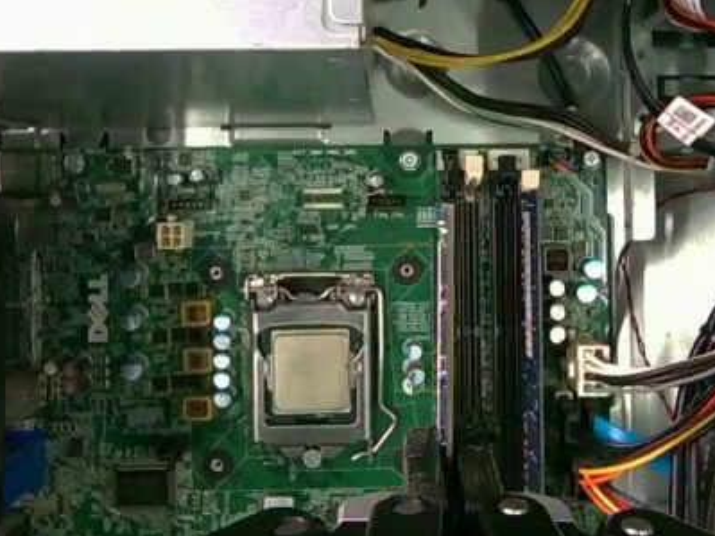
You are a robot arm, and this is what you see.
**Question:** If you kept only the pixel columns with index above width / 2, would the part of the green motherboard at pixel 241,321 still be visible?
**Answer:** no

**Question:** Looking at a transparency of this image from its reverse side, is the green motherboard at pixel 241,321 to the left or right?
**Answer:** right

